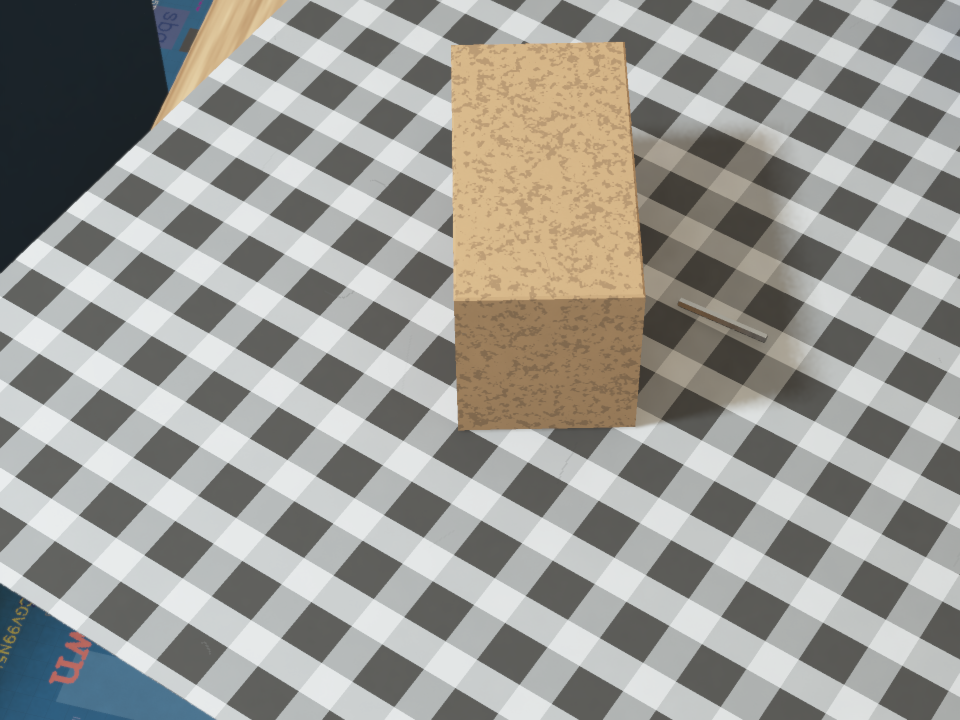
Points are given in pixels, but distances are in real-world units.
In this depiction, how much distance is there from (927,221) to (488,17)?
0.672ft

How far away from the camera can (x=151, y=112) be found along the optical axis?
1822 mm

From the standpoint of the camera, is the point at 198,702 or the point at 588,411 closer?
the point at 198,702

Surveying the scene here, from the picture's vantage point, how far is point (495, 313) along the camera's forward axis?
706 mm

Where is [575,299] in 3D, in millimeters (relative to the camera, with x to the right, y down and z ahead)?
(32, -20, 701)

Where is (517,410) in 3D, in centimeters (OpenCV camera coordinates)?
(1.3, 1.8, 74.9)

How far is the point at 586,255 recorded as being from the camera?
27.98 inches

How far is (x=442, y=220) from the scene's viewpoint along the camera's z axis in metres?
0.820

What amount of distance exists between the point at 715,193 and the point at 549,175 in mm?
116

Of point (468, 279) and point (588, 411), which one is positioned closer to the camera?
point (468, 279)

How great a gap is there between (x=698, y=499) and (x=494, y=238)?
0.117 metres

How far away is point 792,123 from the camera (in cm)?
85.0

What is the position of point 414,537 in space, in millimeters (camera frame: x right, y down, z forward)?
(-23, 61, 732)

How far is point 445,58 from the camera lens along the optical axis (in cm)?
87.4

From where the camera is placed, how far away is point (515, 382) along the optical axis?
736 millimetres

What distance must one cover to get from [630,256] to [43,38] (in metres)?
0.950

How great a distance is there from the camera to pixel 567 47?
2.530ft

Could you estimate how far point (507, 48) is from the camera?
0.771 meters

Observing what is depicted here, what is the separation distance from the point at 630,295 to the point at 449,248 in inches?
5.08

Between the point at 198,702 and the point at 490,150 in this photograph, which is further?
the point at 490,150

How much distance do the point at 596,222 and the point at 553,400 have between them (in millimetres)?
68
